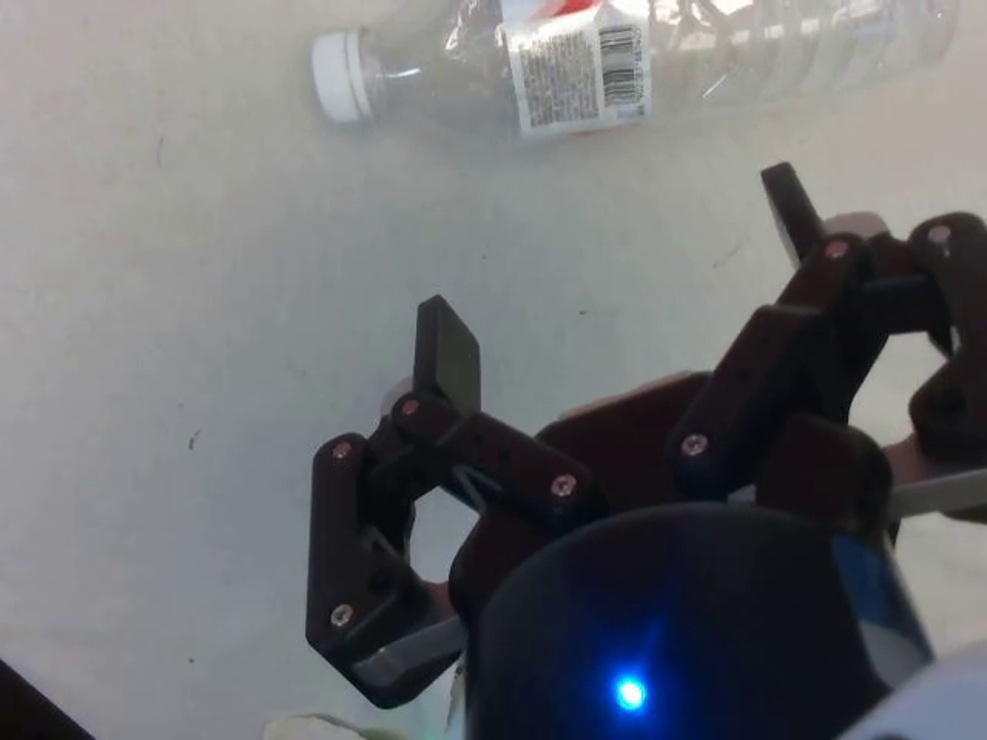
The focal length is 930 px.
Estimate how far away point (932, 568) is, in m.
0.599
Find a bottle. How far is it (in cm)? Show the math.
Pixel: (532, 70)
Endpoints: (313, 70), (907, 70)
Apparent size = 907 - 313 = 594 px
Physical size ≈ 21.2 cm
Depth = focal length * physical size / apparent size = 930 * 21.2 / 594 = 33.2 cm
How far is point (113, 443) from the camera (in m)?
0.517
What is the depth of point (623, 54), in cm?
32.0
